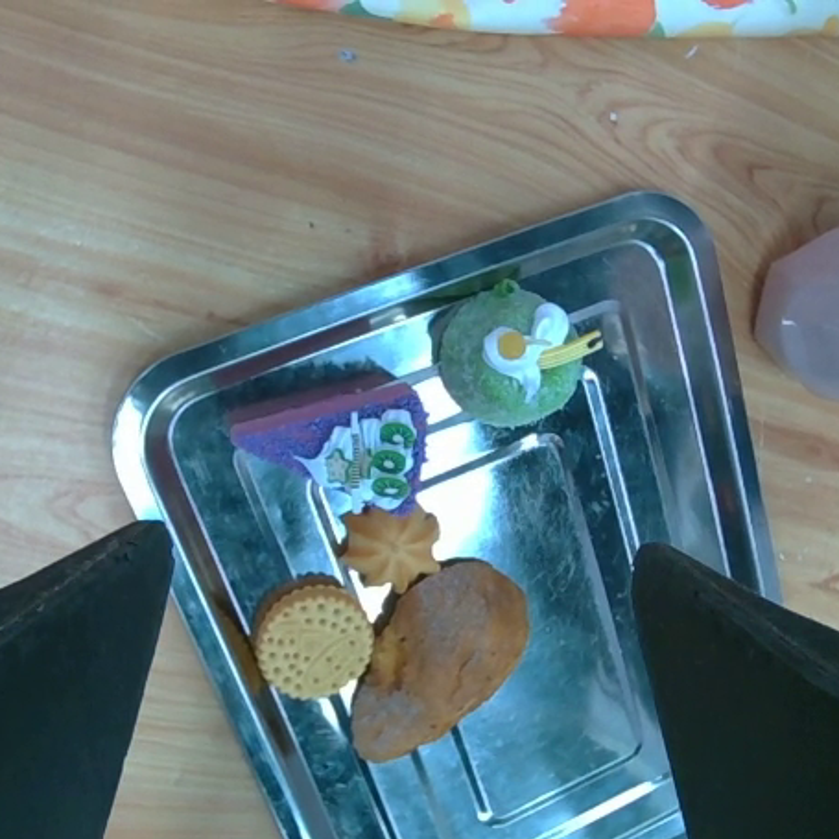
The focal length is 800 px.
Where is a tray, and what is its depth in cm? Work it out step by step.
Location: (533, 801)
Opposite edges: (218, 691), (761, 502)
Apparent span = √((761 − 218)² + (691 − 502)²) = 575 px
Real span ≈ 25.7 cm
Distance from the camera = focal length × real span ÷ apparent span = 800 × 25.7 ÷ 575 = 35.8 cm
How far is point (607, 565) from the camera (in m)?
0.368
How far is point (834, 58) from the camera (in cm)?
34.5
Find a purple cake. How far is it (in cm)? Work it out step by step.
Location: (342, 434)
Opposite edges: (232, 441), (424, 447)
Apparent span = √((424 − 232)² + (447 − 441)²) = 192 px
Real span ≈ 6.9 cm
Distance from the camera = focal length × real span ÷ apparent span = 800 × 6.9 ÷ 192 = 28.8 cm
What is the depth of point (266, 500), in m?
0.316
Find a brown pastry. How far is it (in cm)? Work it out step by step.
Location: (456, 635)
Opposite edges: (353, 740), (512, 581)
Apparent span = √((512 − 353)² + (740 − 581)²) = 225 px
Real span ≈ 9.7 cm
Distance from the camera = focal length × real span ÷ apparent span = 800 × 9.7 ÷ 225 = 34.5 cm
